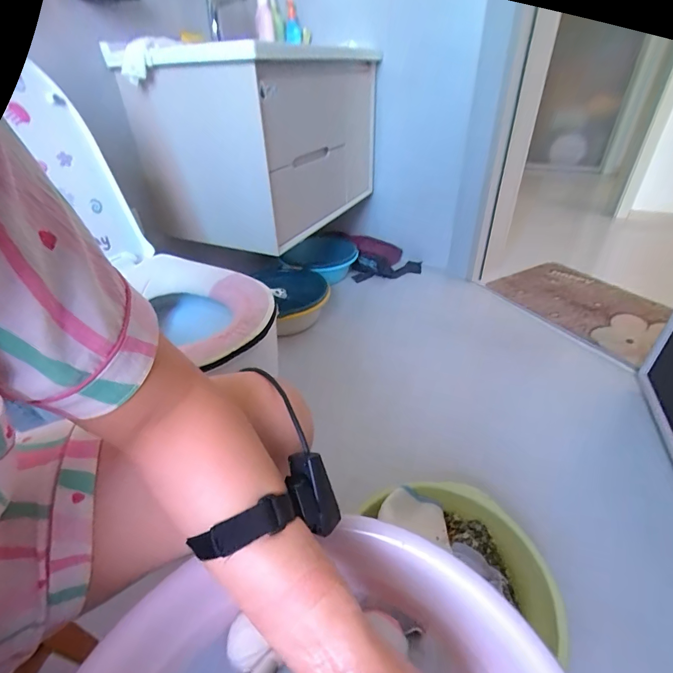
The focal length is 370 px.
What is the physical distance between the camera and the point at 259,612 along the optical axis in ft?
0.86

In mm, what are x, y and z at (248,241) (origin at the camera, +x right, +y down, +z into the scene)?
(-282, -304, 1190)

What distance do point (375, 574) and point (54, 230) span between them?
403 millimetres

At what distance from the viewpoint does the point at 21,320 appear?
0.20 m

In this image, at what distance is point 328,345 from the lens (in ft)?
5.11

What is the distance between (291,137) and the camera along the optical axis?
123.6 cm

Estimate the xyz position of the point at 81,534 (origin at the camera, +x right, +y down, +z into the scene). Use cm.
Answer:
(-22.6, 17.5, 33.0)

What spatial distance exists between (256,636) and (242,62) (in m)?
1.08

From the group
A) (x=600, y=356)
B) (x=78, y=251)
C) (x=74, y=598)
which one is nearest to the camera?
(x=78, y=251)

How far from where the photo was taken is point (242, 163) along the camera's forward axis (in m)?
1.05

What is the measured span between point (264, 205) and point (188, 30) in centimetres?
68.7

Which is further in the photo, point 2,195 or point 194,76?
point 194,76

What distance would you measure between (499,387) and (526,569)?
76.2 centimetres

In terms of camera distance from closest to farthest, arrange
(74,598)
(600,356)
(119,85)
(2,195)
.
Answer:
(2,195) < (74,598) < (119,85) < (600,356)

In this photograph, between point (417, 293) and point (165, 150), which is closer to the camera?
point (165, 150)

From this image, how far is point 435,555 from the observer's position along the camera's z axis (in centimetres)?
35.9

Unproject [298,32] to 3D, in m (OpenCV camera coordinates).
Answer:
(-0.142, -1.137, 1.395)

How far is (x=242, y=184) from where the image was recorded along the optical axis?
3.548 feet

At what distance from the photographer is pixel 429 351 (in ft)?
4.80

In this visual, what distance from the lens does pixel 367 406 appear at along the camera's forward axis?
1.50 meters

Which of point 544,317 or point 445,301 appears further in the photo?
point 445,301

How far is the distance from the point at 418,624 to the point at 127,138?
139.9 centimetres

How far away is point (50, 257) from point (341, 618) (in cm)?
29.1
